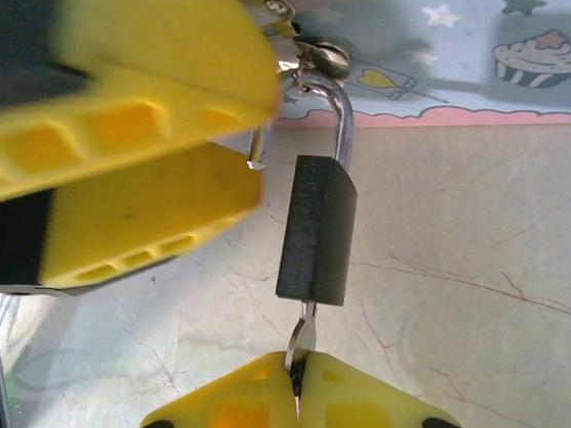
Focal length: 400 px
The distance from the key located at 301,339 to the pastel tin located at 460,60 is 7.2 cm.
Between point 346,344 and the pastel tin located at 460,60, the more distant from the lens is point 346,344.
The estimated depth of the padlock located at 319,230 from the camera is 8.2 cm.
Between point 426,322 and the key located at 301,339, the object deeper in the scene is point 426,322.
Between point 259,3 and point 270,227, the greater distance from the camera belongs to point 270,227.
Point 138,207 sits 10.8 cm from the camera.
